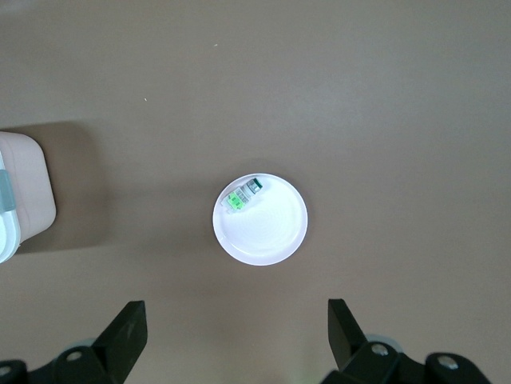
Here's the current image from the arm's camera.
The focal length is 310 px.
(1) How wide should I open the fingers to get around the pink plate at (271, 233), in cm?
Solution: 18.4 cm.
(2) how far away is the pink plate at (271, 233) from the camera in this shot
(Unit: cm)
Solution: 62.1 cm.
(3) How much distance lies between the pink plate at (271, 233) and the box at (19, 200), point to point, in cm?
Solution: 44.8 cm.
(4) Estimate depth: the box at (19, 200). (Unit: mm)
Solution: 515 mm.
